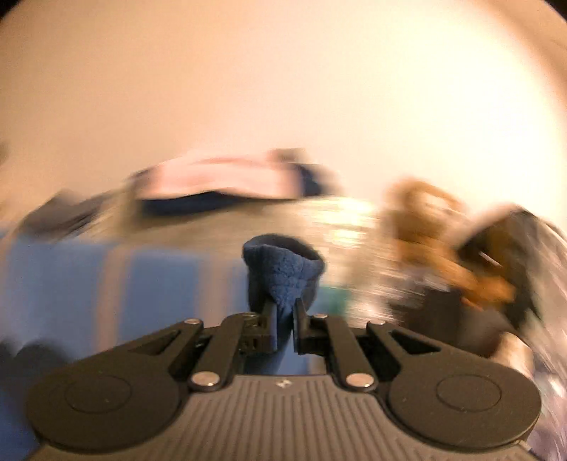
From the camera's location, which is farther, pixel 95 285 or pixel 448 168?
pixel 448 168

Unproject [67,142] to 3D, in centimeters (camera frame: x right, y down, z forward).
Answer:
(-73.9, -34.9, 63.9)

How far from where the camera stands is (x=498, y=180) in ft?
1.899

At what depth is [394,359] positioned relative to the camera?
0.210 ft

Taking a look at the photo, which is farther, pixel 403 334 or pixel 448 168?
pixel 448 168

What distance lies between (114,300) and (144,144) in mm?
452

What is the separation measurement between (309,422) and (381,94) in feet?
2.351

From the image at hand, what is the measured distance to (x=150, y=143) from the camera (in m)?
0.639

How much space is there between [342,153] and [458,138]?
0.348m

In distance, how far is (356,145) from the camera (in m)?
0.601

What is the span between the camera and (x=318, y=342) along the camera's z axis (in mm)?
89

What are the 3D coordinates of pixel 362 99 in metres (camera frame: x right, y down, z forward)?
(0.203, -0.364, 0.578)

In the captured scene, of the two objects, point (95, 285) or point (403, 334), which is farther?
point (95, 285)

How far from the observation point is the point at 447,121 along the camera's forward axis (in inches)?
22.22

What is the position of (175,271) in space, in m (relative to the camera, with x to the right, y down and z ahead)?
(-0.187, 0.047, 0.437)

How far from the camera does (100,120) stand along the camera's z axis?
0.626 meters

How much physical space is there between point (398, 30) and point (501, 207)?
1.948 feet

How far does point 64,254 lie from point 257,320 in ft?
1.823

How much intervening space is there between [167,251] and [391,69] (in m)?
0.694

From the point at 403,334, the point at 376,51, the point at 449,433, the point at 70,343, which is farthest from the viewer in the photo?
the point at 376,51

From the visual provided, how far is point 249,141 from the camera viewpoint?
1.689 feet

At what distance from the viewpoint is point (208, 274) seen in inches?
17.36

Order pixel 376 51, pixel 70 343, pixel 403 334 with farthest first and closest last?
pixel 376 51
pixel 70 343
pixel 403 334
